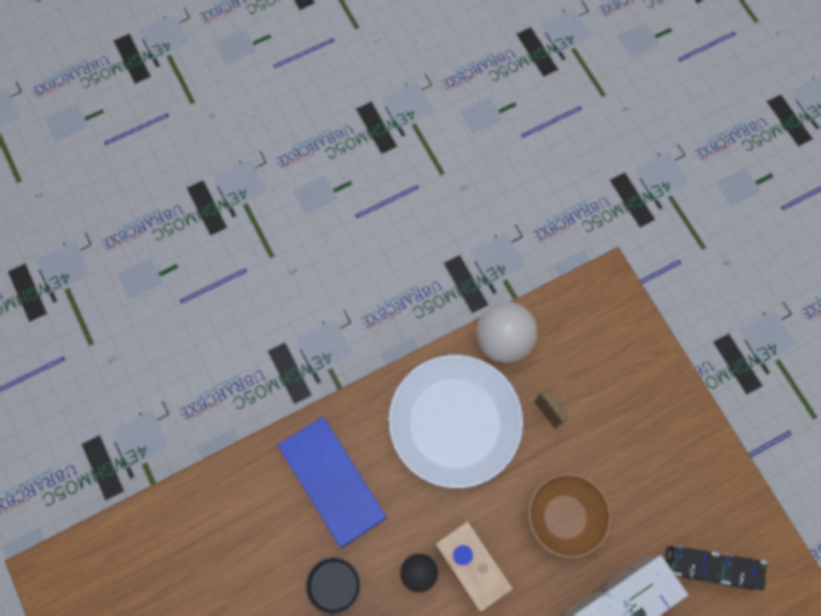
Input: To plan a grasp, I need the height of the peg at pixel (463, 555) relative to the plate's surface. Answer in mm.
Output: 13
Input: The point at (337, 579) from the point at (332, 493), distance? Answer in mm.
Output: 89
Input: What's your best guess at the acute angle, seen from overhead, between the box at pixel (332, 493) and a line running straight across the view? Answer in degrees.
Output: 57
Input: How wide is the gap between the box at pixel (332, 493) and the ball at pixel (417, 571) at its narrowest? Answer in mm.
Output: 46
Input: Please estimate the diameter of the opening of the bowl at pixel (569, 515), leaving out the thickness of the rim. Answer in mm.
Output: 82
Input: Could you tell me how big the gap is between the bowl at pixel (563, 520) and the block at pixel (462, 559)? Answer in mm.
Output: 50
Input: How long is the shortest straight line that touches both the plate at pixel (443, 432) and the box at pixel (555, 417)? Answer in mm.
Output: 19
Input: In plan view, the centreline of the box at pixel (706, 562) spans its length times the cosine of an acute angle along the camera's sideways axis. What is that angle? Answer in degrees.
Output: 10
